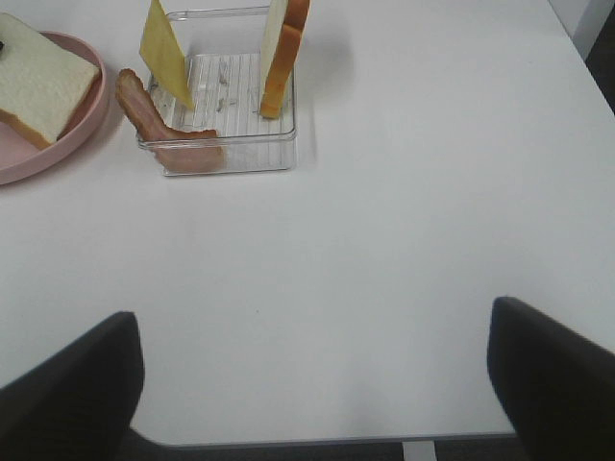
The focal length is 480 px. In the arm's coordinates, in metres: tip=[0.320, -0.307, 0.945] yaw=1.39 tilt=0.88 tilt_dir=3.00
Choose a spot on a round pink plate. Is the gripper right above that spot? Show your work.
Round pink plate: pixel (22, 160)
Spot straight below the gripper: (314, 428)
Gap right in the picture ≈ -0.246 m
Gap up in the picture ≈ 0.213 m
Picture right, in the arm's axes = (cos(yaw), sin(yaw)) = (cos(1.39), sin(1.39)) = (0.180, 0.984)
Picture up, in the arm's axes = (-sin(yaw), cos(yaw)) = (-0.984, 0.180)
Move = gap right × picture right + gap up × picture up = -0.246 × (0.180, 0.984) + 0.213 × (-0.984, 0.180) = (-0.254, -0.204) m
Target = tip + move = (0.320, -0.307) + (-0.254, -0.204) = (0.066, -0.511) m
Length of the move = √((-0.254)² + (-0.204)²) = 0.326 m
Lined up (within 0.02 m)? 0.326 ≥ 0.02, so no
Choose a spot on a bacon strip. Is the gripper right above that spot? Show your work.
Bacon strip: pixel (133, 98)
Spot straight below the gripper: (314, 428)
Gap right in the picture ≈ -0.142 m
Gap up in the picture ≈ 0.240 m
Picture right, in the arm's axes = (cos(yaw), sin(yaw)) = (cos(1.39), sin(1.39)) = (0.180, 0.984)
Picture up, in the arm's axes = (-sin(yaw), cos(yaw)) = (-0.984, 0.180)
Move = gap right × picture right + gap up × picture up = -0.142 × (0.180, 0.984) + 0.240 × (-0.984, 0.180) = (-0.262, -0.097) m
Target = tip + move = (0.320, -0.307) + (-0.262, -0.097) = (0.058, -0.404) m
Length of the move = √((-0.262)² + (-0.097)²) = 0.279 m
Lined up (within 0.02 m)? 0.279 ≥ 0.02, so no
